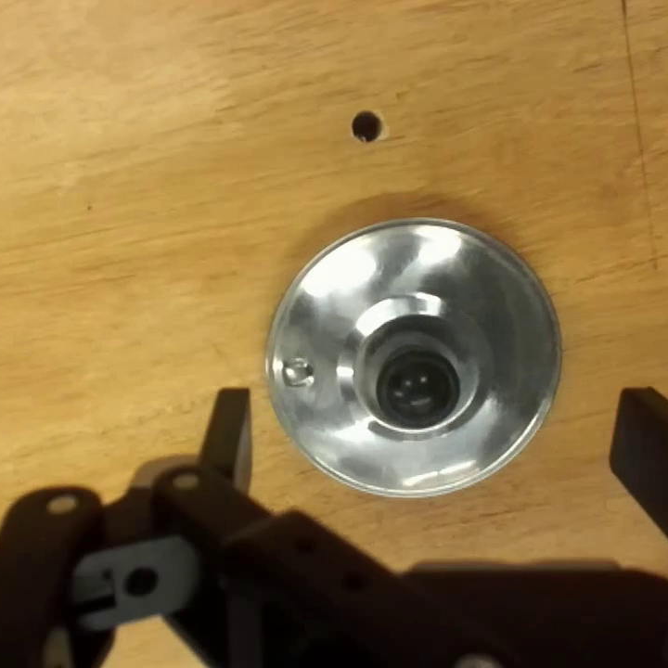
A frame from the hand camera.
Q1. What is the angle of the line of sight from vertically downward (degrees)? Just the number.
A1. 15

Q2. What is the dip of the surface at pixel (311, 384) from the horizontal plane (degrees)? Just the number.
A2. 10

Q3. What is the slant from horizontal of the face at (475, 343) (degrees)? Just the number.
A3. 27

